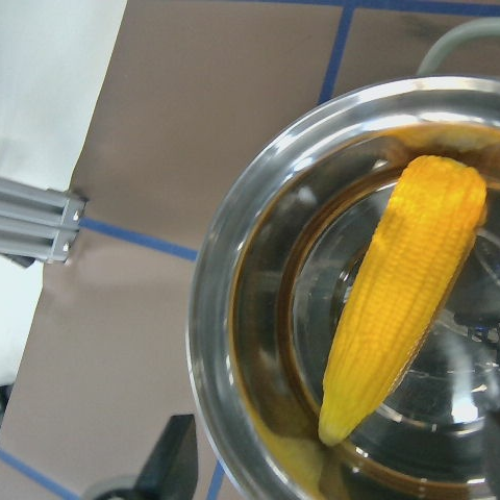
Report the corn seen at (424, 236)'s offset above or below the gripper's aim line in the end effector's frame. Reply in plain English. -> The up/down move of the end effector in its own frame that lines it up with the corn seen at (424, 236) is 0.055 metres up.
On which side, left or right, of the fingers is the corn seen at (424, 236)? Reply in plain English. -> The side of the gripper that the corn seen at (424, 236) is on is the right.
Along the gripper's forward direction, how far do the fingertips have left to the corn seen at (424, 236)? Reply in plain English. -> The along-axis distance from the fingertips to the corn seen at (424, 236) works out to 0.102 metres.
